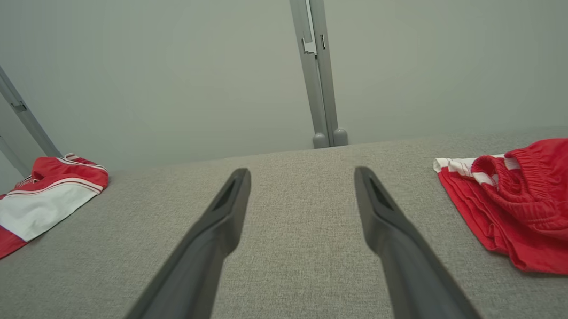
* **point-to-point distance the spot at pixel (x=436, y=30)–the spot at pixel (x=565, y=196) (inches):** 16.8
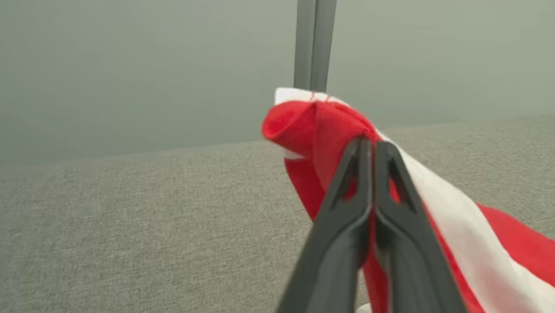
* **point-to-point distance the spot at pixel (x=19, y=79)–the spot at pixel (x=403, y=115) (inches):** 23.2
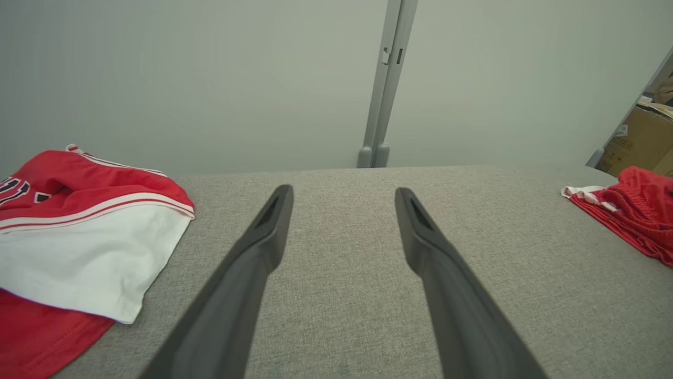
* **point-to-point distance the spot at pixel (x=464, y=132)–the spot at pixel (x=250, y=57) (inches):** 22.7
